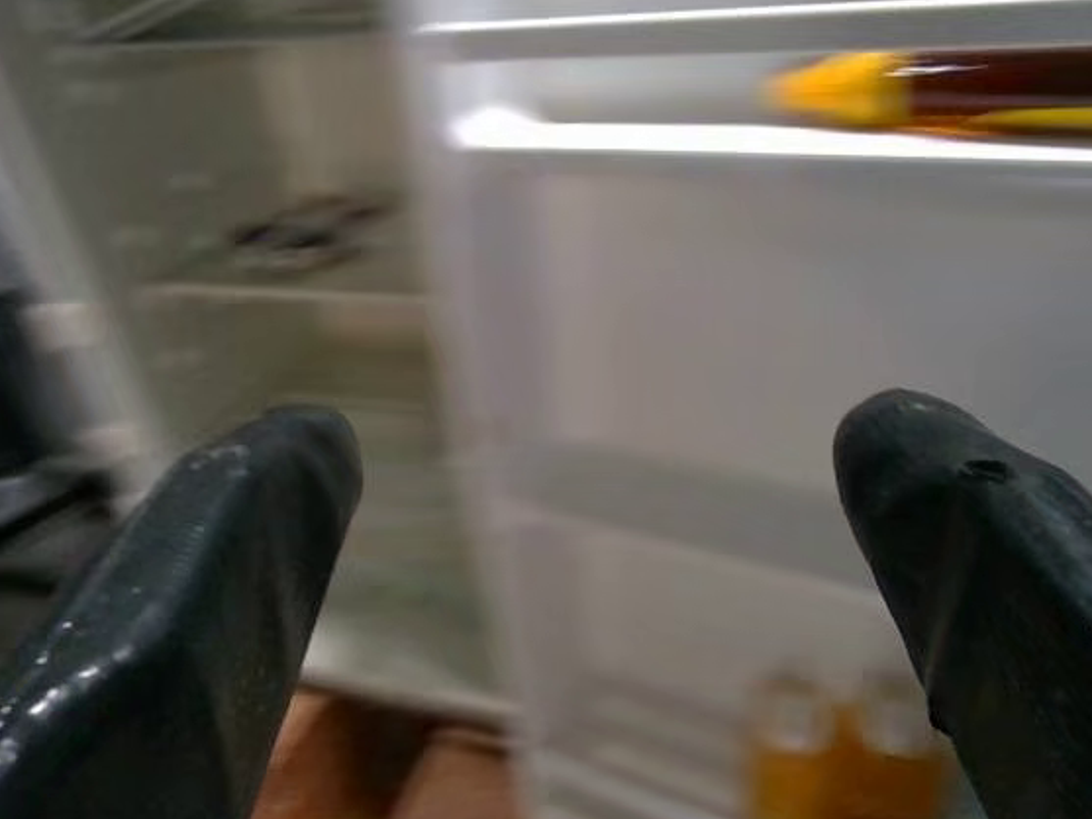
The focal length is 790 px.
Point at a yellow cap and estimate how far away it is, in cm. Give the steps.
Location: (851, 89)
Edge pixels: (765, 90), (906, 90)
Apparent size = 906 - 765 = 141 px
Actual size ≈ 5.2 cm
Depth = focal length × actual size / apparent size = 790 × 5.2 / 141 = 29.1 cm
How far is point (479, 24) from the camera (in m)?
0.330
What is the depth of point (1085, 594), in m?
0.060
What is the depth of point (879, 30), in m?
0.264
